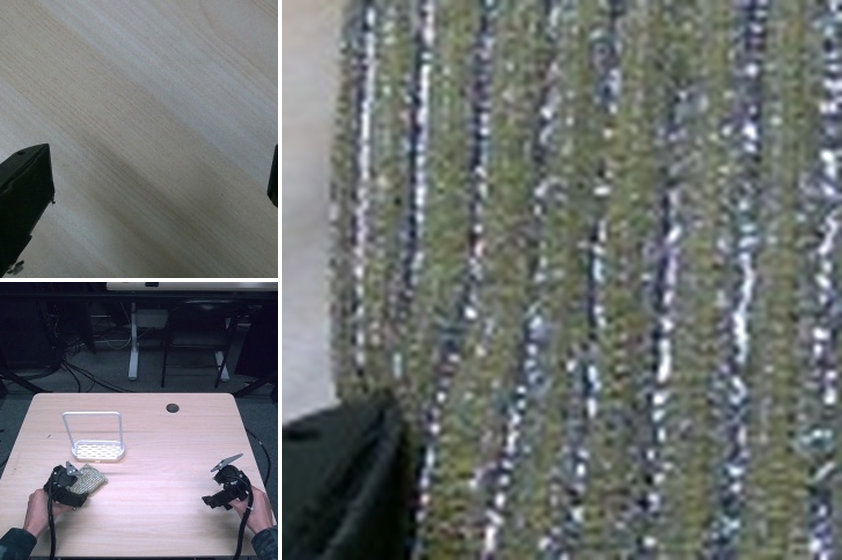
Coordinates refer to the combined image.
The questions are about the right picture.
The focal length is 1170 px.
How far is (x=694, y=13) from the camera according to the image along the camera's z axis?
10.1cm

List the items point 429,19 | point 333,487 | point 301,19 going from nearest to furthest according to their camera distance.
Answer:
point 333,487
point 429,19
point 301,19

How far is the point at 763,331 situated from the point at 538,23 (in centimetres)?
3.5

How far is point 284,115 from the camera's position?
134 millimetres

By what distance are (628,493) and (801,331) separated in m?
0.018

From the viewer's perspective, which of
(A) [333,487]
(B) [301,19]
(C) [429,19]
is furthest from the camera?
(B) [301,19]

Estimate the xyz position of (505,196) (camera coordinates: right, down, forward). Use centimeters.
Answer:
(-0.4, -0.7, 10.2)

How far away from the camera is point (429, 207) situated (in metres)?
0.104

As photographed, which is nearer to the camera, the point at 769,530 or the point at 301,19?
the point at 769,530

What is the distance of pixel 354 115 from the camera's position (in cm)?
11.1

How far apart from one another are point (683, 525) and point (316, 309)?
55mm

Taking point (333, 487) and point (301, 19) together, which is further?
point (301, 19)

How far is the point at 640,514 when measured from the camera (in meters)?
0.087

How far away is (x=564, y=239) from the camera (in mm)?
98

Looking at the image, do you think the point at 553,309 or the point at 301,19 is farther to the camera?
the point at 301,19

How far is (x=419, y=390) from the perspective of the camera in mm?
98

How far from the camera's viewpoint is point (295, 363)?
125mm

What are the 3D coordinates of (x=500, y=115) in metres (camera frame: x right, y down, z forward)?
(-0.005, -0.014, 0.104)

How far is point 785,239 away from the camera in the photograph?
92 mm

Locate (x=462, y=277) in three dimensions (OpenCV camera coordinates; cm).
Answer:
(-0.8, 0.0, 10.0)

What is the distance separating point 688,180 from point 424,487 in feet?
0.107
